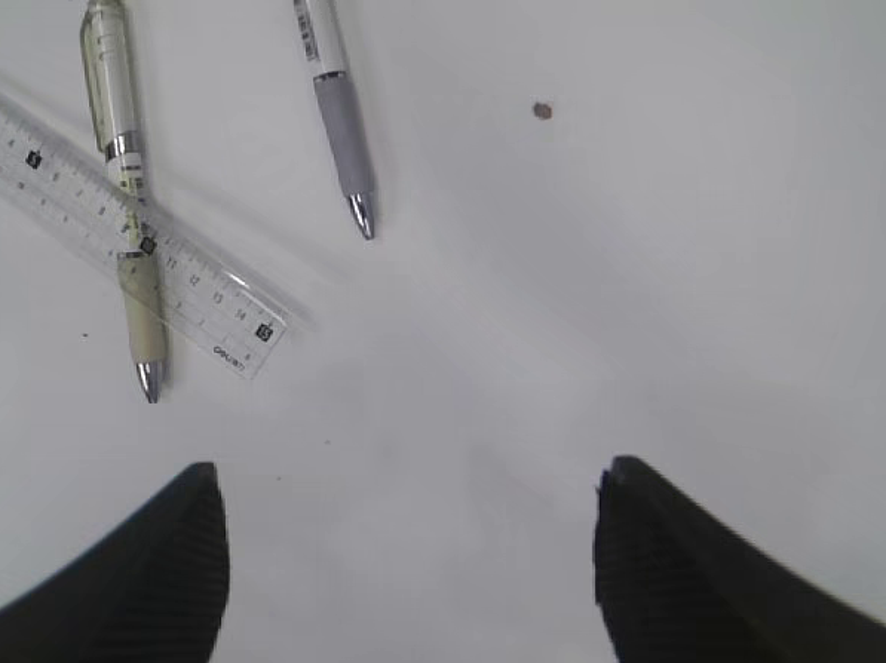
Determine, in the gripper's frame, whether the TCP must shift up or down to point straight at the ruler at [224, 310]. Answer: down
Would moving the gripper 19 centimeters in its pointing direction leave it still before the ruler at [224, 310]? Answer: no
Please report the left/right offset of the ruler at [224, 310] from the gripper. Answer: 60 millimeters to the left
